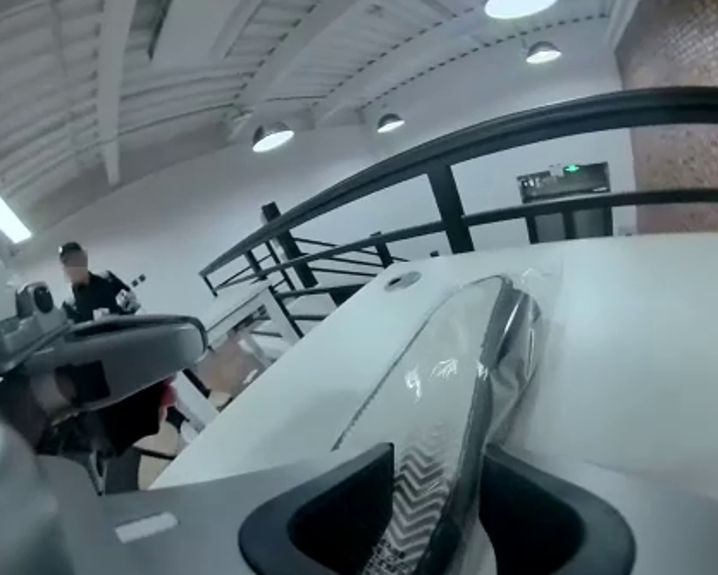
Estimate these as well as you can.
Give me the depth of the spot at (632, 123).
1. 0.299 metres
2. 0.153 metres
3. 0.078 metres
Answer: 1
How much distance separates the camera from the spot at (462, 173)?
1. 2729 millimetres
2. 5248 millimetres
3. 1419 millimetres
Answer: 2
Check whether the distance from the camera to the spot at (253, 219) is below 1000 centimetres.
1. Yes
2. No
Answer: 1
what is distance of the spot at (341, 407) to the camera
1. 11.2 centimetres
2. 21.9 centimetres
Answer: 2
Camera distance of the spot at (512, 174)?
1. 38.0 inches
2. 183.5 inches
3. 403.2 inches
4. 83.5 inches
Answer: 2
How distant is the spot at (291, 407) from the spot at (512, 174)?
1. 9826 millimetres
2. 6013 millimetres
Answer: 2
